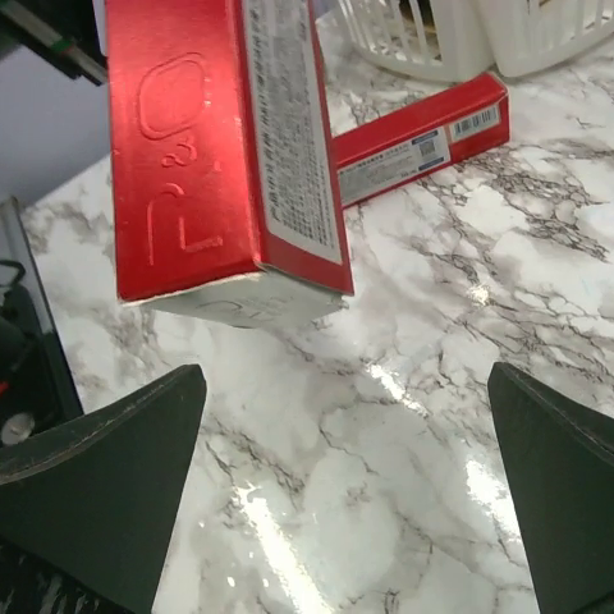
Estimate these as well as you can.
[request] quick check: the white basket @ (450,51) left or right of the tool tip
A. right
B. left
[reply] A
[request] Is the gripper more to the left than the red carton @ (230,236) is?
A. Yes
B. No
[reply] B
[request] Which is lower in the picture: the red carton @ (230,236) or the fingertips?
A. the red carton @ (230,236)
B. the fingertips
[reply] B
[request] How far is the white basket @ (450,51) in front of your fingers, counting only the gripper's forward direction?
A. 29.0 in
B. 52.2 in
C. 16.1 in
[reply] C
